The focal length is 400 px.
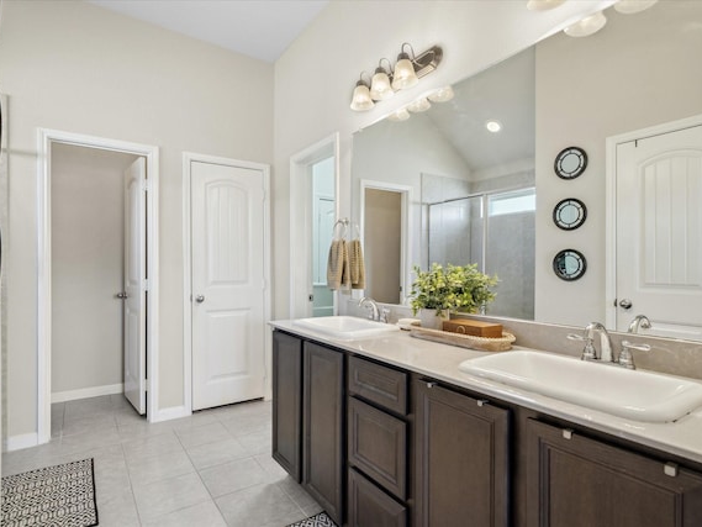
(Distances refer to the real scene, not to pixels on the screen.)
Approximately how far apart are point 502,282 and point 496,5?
3.94 ft

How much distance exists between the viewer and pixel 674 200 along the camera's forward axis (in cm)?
127

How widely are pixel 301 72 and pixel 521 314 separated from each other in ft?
8.56

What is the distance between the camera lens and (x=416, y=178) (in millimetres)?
2237

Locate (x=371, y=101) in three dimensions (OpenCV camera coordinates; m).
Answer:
(0.13, -0.99, 2.45)

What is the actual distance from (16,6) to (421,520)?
3.82m

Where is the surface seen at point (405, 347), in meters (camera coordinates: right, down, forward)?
(0.23, 0.36, 1.70)

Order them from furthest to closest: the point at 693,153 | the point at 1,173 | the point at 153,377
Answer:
the point at 153,377, the point at 1,173, the point at 693,153

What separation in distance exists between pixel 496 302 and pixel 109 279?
357cm

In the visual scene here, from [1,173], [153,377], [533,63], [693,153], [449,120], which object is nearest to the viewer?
[693,153]

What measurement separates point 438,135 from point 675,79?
3.27 ft

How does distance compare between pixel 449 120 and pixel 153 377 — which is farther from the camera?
pixel 153 377

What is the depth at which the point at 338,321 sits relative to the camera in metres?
2.49

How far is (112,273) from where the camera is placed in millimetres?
3801

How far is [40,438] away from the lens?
2673 millimetres

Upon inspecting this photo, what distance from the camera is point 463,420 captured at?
121cm

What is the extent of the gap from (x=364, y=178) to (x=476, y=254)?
3.19 ft

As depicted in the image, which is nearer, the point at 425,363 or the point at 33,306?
the point at 425,363

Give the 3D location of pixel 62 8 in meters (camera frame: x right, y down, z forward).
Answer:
(-2.05, -1.82, 2.78)

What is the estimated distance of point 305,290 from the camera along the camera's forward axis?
345cm

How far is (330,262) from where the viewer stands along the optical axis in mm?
2737

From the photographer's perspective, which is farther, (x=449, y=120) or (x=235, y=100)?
(x=235, y=100)

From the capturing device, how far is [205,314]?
3339mm
